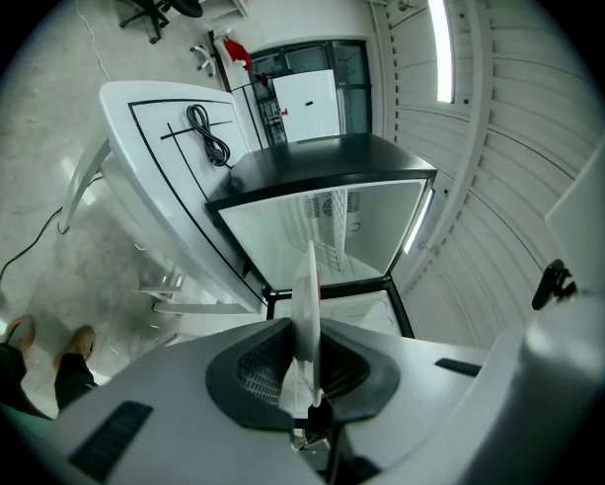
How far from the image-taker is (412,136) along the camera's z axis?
187.4cm

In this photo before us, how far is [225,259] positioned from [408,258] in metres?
3.082

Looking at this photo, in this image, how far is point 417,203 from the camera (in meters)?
0.277

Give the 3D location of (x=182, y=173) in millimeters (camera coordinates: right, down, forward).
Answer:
(-241, -139, 233)

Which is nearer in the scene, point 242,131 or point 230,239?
point 230,239

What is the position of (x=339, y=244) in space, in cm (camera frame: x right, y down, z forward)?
(12.2, 0.7, 49.0)

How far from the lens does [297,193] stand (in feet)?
0.837

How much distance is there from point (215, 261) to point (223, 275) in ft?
0.148

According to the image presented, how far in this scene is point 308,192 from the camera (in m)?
0.254

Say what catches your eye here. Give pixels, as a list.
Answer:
- plate (307, 295)

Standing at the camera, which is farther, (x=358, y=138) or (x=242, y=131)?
(x=242, y=131)

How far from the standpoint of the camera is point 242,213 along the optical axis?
34.8cm

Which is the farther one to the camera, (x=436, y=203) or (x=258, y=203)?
(x=436, y=203)

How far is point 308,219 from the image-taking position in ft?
1.872

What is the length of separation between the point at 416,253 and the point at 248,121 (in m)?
3.989

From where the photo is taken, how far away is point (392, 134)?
7.764 feet

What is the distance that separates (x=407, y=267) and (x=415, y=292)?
0.557 m

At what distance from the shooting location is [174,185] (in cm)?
21.6
